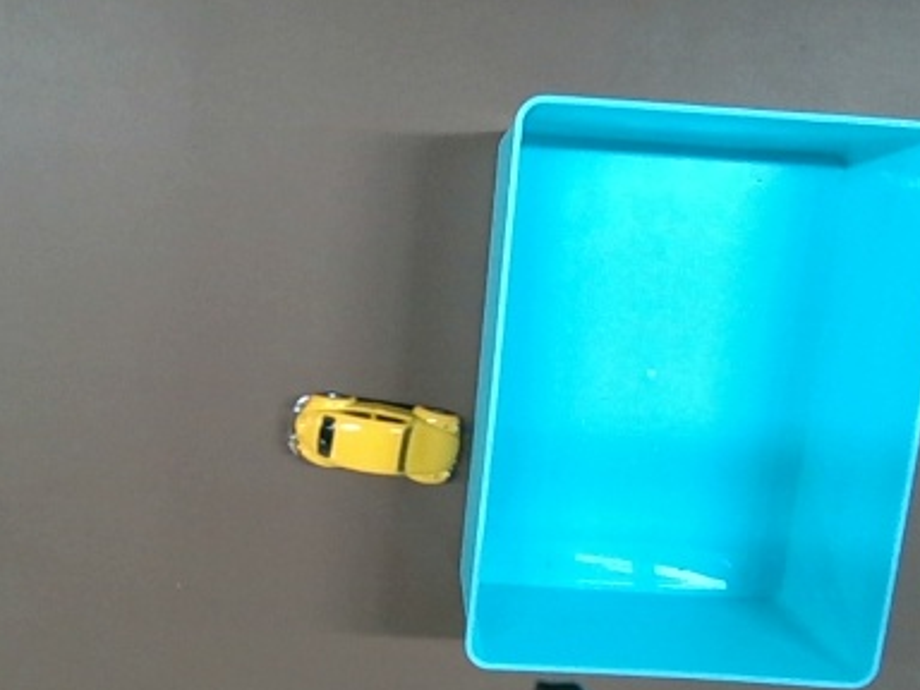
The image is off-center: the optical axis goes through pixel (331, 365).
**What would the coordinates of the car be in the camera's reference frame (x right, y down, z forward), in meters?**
(0.027, 0.048, 0.584)

